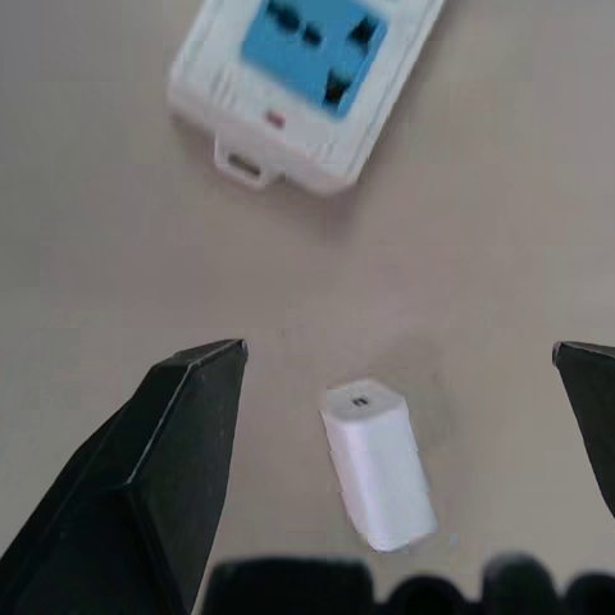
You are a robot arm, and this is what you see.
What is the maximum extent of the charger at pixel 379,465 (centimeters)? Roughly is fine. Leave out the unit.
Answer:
6
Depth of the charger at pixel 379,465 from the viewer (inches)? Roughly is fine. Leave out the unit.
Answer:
7
